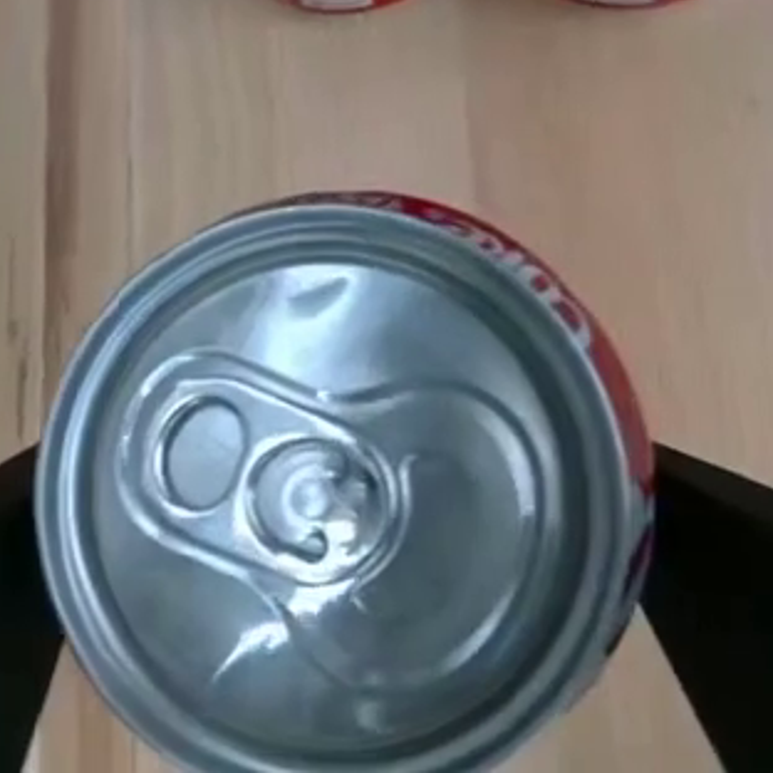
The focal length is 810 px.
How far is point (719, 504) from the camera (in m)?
0.08
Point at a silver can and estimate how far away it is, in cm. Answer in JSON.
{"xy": [345, 484], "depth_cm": 8.0}
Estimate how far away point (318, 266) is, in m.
0.08
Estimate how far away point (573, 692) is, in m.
0.08
